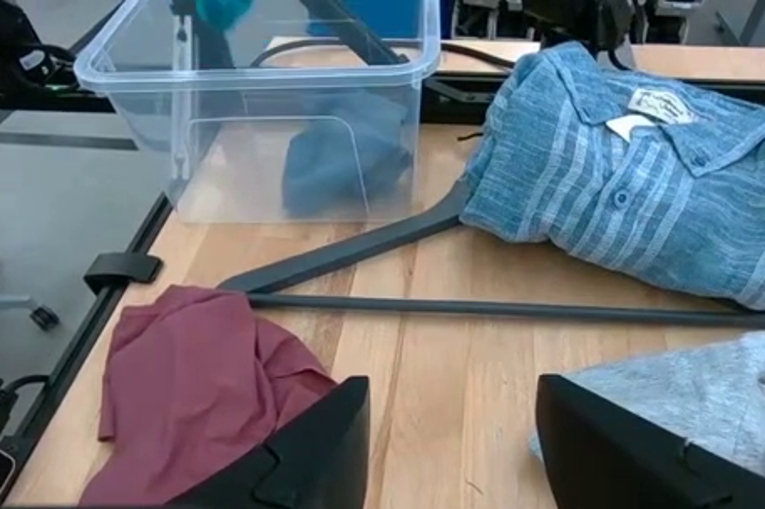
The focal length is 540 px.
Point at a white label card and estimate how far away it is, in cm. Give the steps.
Pixel: (655, 102)
Endpoints: (634, 94), (693, 117)
Size in pixels = sqrt((693 - 634)^2 + (117 - 94)^2) = 63 px
Physical size ≈ 5.2 cm
Distance = focal length * physical size / size in pixels = 540 * 5.2 / 63 = 44.6 cm
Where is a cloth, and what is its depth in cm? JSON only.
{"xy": [700, 208], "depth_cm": 37.4}
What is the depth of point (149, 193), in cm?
188.5
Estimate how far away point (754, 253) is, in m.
0.366
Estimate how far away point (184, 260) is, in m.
0.460
